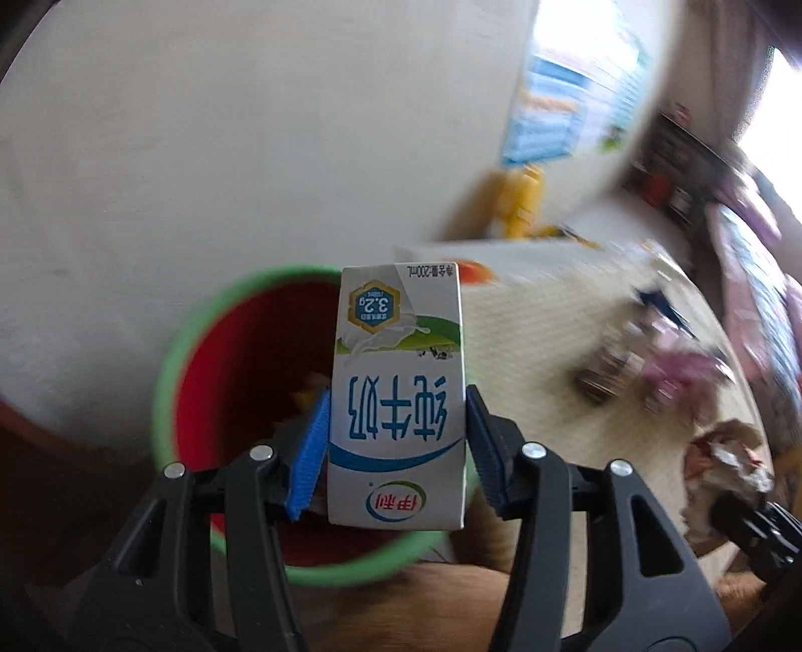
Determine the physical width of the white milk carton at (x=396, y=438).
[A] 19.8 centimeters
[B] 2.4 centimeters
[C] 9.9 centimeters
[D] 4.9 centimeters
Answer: D
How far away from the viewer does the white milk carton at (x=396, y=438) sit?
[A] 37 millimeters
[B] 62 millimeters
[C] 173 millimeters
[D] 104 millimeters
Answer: D
